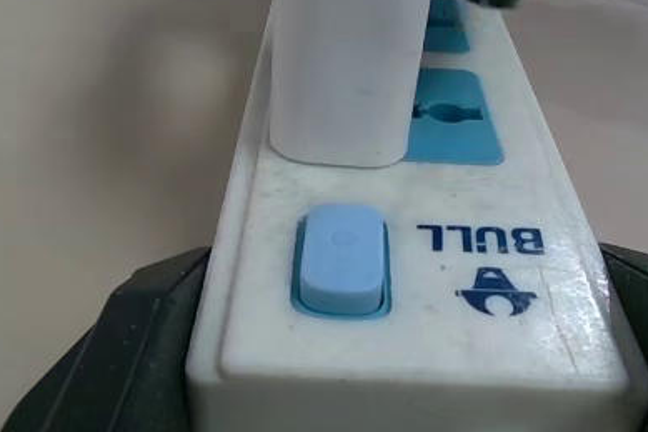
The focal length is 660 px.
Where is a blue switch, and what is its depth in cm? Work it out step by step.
Position in the image: (340, 262)
Edges: (294, 261), (388, 261)
Apparent span = 388 - 294 = 94 px
Physical span ≈ 1.3 cm
Depth = focal length · physical span / apparent span = 660 · 1.3 / 94 = 9.1 cm
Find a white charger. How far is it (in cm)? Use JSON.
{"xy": [353, 4], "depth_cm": 9.2}
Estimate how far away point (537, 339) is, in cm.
8.4
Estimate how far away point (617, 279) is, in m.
0.093
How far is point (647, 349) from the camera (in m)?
0.083
